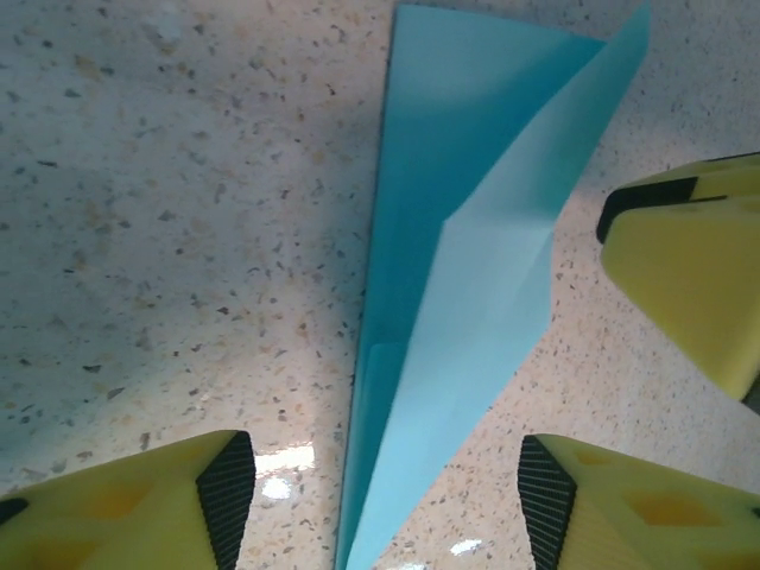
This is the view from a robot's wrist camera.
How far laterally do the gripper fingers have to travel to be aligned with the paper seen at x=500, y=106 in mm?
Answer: About 40 mm right, I think.
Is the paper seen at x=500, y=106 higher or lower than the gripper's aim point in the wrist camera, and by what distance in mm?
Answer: Nudge it 55 mm up.
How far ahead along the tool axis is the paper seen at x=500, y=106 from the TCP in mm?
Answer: Approximately 110 mm.
